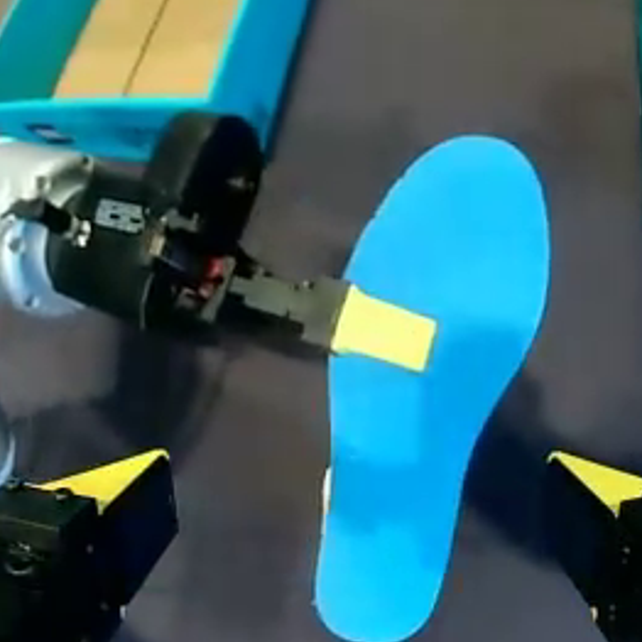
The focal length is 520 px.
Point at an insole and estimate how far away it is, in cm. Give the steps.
Position in the image: (454, 248)
Edge pixels: (332, 356), (489, 414)
Span in pixels = √((489 − 332)² + (414 − 356)²) = 167 px
Real span ≈ 7.1 cm
Distance = focal length × real span / span in pixels = 520 × 7.1 / 167 = 22.1 cm
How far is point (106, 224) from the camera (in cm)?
21.5
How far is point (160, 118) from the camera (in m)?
0.440
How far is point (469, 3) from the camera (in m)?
0.546
